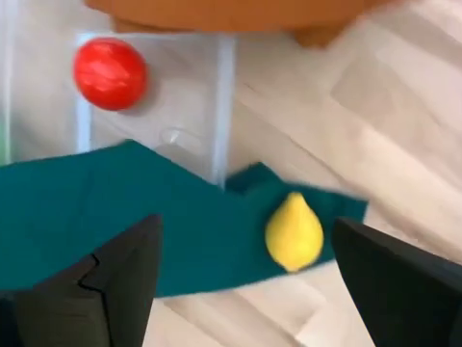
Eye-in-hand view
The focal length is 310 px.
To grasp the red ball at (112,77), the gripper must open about 5 centimetres.
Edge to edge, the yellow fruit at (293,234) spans 5 centimetres.
